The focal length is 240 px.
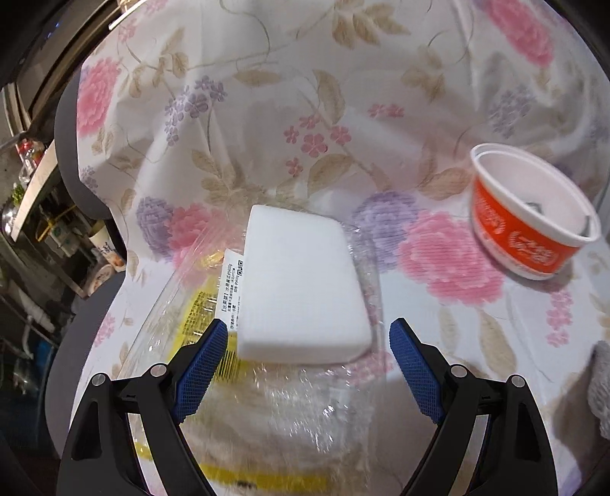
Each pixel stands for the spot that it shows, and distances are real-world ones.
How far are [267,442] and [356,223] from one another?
19.3 cm

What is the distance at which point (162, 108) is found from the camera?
150mm

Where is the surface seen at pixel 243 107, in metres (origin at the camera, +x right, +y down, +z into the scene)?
(-0.050, -0.119, 0.151)

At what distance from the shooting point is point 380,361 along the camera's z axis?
0.418 feet

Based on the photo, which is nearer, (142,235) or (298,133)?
(298,133)

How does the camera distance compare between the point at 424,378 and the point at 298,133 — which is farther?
the point at 298,133

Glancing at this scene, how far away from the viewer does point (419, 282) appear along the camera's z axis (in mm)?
163

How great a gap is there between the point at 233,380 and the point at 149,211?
21.5cm

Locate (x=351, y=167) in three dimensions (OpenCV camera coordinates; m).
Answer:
(0.039, -0.081, 0.193)

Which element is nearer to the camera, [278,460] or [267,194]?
[278,460]

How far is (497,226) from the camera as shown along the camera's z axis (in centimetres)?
13.6

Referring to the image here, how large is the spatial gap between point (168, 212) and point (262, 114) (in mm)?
145

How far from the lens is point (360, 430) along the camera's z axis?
0.330 feet

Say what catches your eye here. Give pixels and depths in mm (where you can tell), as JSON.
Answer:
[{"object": "clear tray", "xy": [305, 412]}, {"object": "white block", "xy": [301, 284], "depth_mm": 126}]

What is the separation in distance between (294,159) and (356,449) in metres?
0.211

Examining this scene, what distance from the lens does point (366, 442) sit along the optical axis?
0.311 ft

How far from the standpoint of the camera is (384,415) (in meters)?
0.104

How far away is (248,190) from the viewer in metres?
0.205
